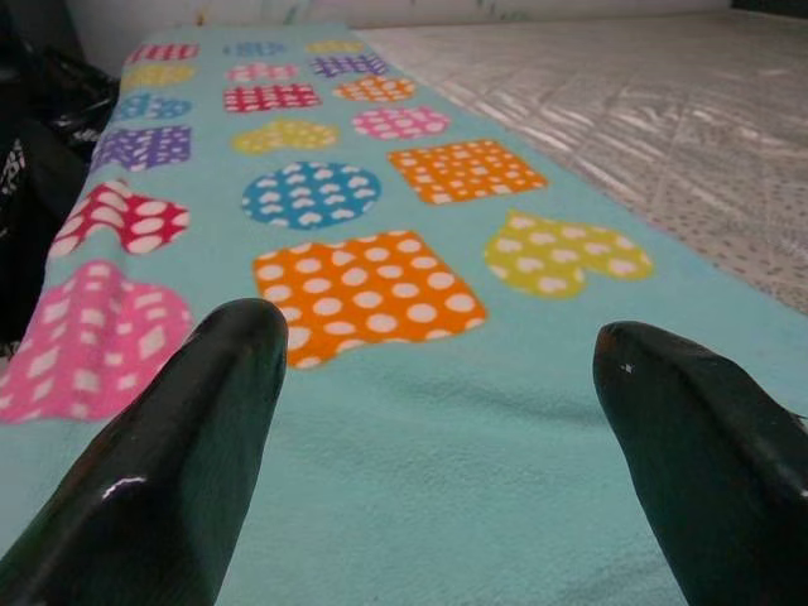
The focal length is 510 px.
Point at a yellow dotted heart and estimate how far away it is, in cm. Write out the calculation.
Position in the image: (539, 255)
Opposite edges: (487, 245), (648, 276)
Size in the image = √((648 - 487)² + (276 - 245)²) = 164 px
True size ≈ 12.3 cm
Depth = focal length × true size / size in the image = 510 × 12.3 / 164 = 38.2 cm
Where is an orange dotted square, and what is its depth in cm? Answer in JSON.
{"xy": [346, 296], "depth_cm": 36.1}
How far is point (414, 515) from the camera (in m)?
0.225
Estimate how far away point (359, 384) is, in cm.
29.0
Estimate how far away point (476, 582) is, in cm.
20.1
